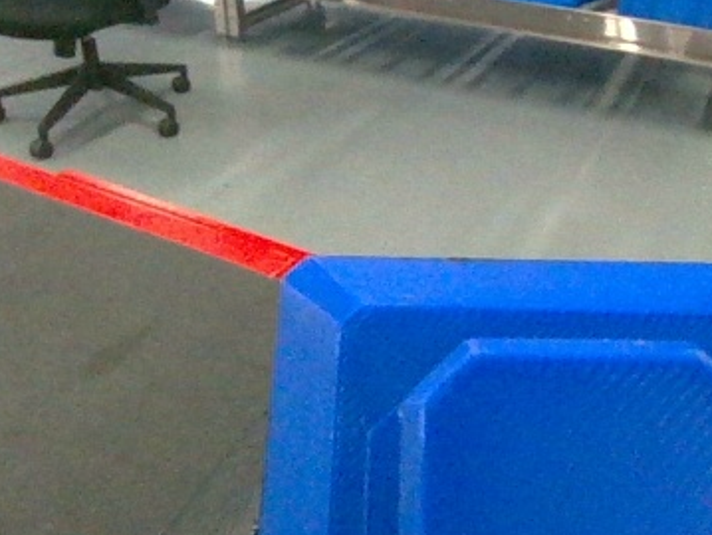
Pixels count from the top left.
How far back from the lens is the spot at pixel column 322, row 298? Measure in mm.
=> 68 millimeters
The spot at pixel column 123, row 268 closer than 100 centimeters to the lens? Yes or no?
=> yes
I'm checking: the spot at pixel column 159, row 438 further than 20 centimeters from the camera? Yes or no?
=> yes
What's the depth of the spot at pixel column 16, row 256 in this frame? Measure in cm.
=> 53.2 centimeters
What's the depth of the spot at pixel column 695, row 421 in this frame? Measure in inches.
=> 2.5 inches
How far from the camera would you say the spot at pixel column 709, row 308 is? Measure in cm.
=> 6.6 centimeters
